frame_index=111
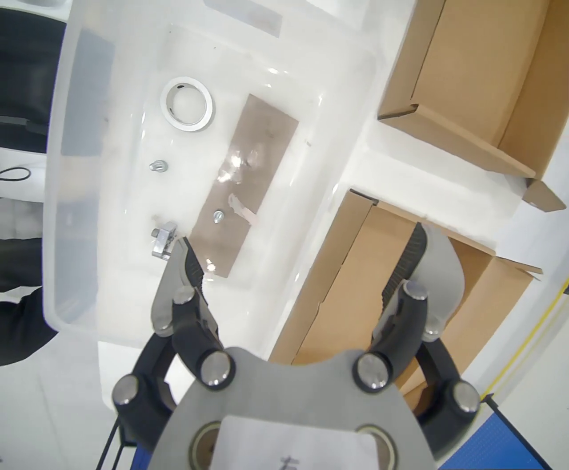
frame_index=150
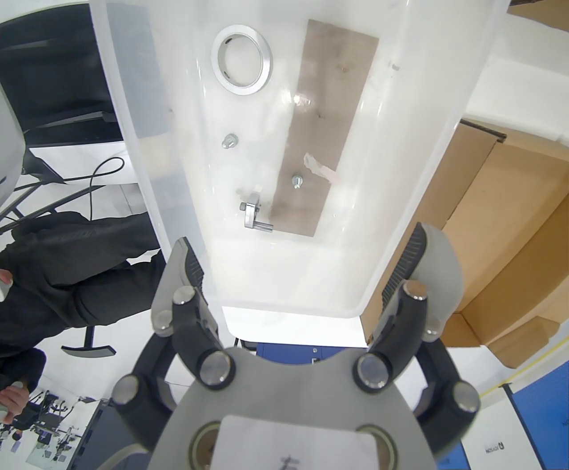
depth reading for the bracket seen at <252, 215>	244 millimeters
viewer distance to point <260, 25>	161 millimeters
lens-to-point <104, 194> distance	1059 millimeters
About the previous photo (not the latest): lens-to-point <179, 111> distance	209 millimeters
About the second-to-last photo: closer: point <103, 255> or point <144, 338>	point <103, 255>
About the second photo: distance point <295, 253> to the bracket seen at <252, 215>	100 millimeters
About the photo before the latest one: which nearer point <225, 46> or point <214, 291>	point <225, 46>
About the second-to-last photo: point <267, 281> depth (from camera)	301 millimeters
